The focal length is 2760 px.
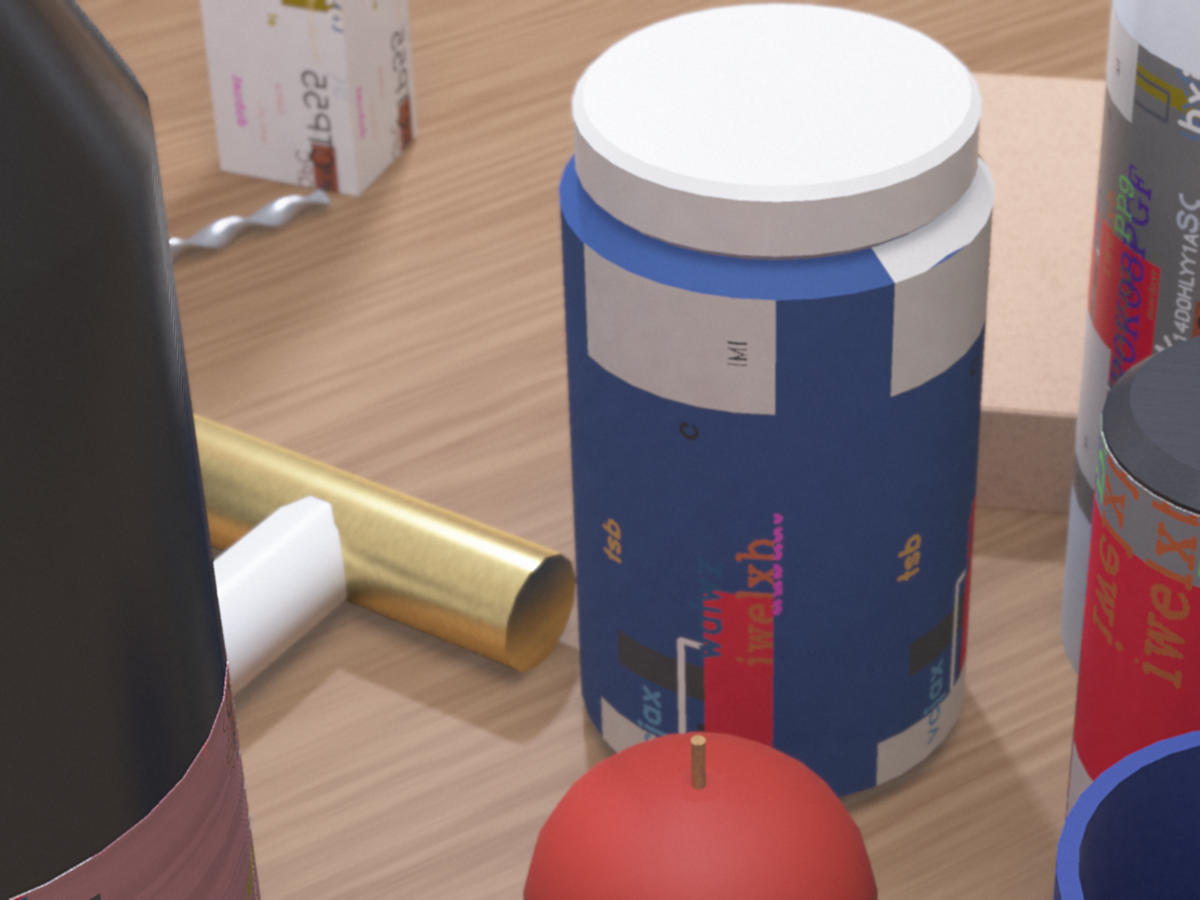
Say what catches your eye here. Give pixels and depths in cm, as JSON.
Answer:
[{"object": "jar", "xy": [776, 384], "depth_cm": 49.3}]

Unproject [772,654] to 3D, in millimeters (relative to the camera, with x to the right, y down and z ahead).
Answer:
(33, 39, 528)

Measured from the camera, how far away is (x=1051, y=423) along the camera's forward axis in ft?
2.042

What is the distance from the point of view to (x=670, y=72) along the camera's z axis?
51.1 cm

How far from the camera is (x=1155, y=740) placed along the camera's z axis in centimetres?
44.7

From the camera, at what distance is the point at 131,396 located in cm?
30.7

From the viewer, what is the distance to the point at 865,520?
0.514 meters

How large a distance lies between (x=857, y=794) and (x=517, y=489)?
0.429ft

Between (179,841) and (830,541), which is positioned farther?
(830,541)

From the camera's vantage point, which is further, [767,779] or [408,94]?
[408,94]

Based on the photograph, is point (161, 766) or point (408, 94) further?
point (408, 94)

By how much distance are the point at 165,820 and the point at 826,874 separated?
167 mm

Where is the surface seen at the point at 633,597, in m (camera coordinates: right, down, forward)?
(0.007, 0.029, 0.535)

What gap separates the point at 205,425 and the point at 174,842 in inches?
11.78

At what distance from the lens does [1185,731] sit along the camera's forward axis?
0.442 metres

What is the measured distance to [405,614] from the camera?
597 mm

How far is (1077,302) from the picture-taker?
0.659 meters
